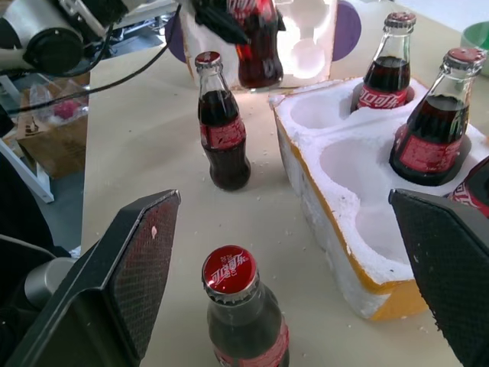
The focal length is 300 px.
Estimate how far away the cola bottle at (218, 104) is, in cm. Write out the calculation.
Actual span ≈ 17.0 cm
Opposite edges: (212, 51), (230, 190)
Span in pixels = sqrt((230 - 212)^2 + (190 - 51)^2) = 140 px
Depth = focal length * actual span / span in pixels = 300 * 17.0 / 140 = 36.4 cm
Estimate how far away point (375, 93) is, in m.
0.33
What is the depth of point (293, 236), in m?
0.35
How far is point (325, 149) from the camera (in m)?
0.30
